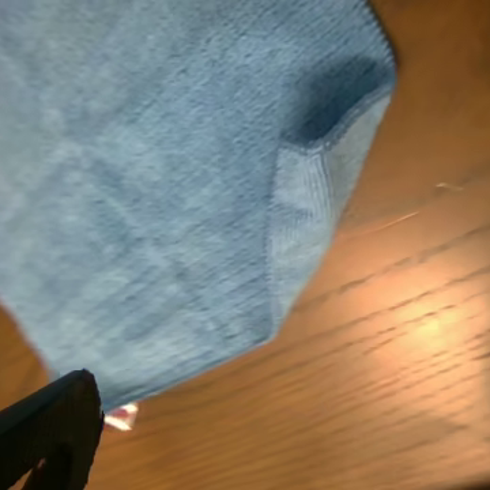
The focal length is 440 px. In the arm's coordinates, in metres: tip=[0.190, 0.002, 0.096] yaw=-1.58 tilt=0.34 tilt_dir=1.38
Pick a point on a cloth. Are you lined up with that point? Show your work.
Cloth: at (125, 138)
Spot straight below the gripper: (380, 237)
Error right in the image: about -0.129 m
Error up in the image: about 0.037 m
Image right, in the arm's axes = (cos(yaw), sin(yaw)) = (cos(-1.58), sin(-1.58)) = (-0.009, -1.000)
Image up, in the arm's axes = (-sin(yaw), cos(yaw)) = (1.000, -0.009)
Move = error right * image right + error up * image up = -0.129 * (-0.009, -1.000) + 0.037 * (1.000, -0.009) = (0.038, 0.129) m
Target = tip + move = (0.190, 0.002) + (0.038, 0.129) = (0.228, 0.131) m
Length of the move = sqrt(0.038^2 + 0.129^2) = 0.134 m
Lined up (within 0.02 m)? 0.134 >= 0.02, so no
